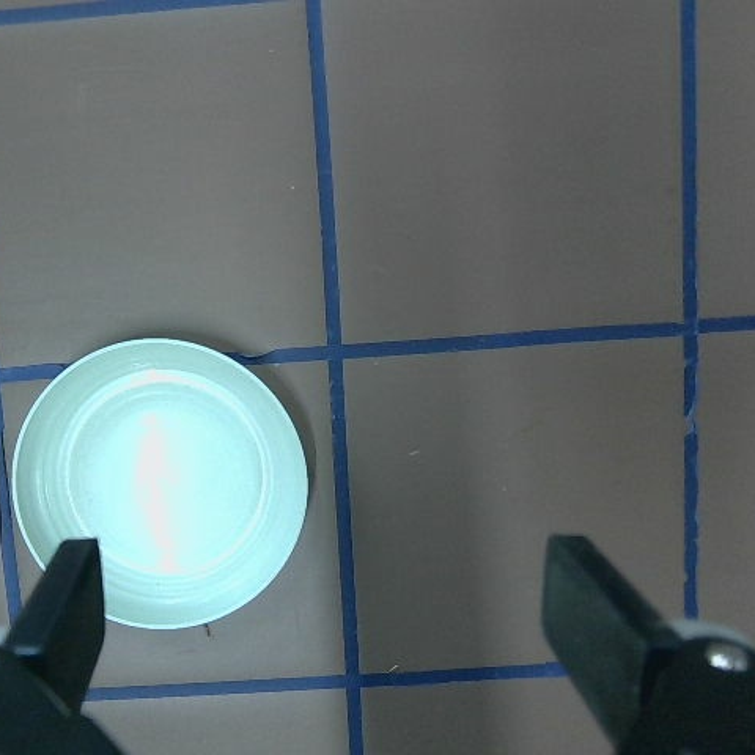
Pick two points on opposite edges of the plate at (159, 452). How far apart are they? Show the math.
Actual span ≈ 19.8 cm
Edges: (42, 392), (279, 569)
Apparent span = √((279 − 42)² + (569 − 392)²) = 296 px
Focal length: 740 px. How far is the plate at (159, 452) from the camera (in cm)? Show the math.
Distance from the camera = focal length × actual span / apparent span = 740 × 19.8 / 296 = 49.5 cm
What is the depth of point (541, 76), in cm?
48.1
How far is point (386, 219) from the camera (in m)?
0.493
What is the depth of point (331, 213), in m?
0.494
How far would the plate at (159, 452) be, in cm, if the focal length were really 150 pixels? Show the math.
Distance from the camera = focal length × actual span / apparent span = 150 × 19.8 / 296 = 10.0 cm
